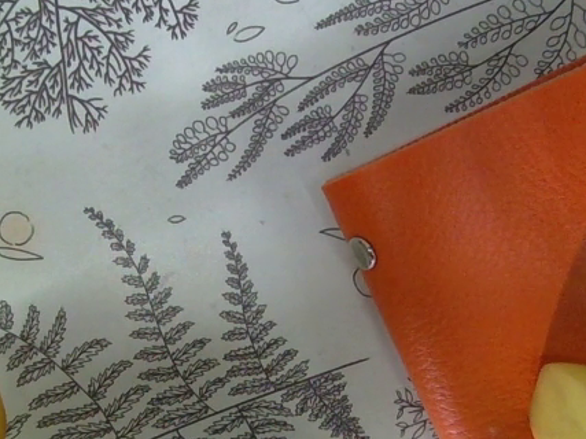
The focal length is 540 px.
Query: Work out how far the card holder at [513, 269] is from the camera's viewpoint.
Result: 9.3 cm
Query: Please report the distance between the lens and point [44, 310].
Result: 10.7 cm
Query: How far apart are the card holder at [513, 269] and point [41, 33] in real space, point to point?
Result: 10.1 cm
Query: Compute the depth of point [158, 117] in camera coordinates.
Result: 10.5 cm
